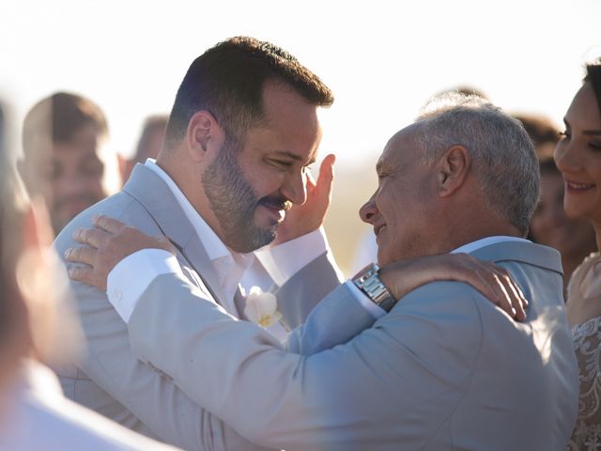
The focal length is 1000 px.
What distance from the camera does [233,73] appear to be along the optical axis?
4.28 metres

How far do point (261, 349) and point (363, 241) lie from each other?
4.23 metres

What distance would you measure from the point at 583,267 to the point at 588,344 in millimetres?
803

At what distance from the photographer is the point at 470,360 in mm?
2959

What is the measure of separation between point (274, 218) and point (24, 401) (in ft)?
9.25

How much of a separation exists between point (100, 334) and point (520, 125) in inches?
63.3

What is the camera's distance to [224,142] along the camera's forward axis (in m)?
4.20

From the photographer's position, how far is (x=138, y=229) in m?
3.45

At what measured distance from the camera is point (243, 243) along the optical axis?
13.7 ft

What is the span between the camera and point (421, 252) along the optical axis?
3.45m

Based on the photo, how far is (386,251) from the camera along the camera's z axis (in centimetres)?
351

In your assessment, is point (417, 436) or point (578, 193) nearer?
point (417, 436)

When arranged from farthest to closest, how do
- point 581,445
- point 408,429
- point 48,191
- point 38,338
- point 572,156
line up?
point 48,191 → point 572,156 → point 581,445 → point 408,429 → point 38,338

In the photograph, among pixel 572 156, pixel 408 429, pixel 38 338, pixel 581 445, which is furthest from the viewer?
pixel 572 156

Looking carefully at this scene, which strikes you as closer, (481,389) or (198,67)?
(481,389)

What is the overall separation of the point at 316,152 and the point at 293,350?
1.31 meters

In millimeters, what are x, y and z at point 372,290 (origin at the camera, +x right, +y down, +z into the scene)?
(229, 208, 3184)

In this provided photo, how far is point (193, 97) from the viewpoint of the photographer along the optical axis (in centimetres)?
430

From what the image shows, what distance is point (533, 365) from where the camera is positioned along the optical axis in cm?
305

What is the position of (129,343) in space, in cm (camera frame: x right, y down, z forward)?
(-58, 40, 336)

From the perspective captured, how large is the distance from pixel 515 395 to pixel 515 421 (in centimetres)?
8

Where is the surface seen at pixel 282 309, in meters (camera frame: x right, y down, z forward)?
(-0.09, 0.42, 5.04)

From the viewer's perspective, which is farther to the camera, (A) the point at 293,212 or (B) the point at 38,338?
(A) the point at 293,212
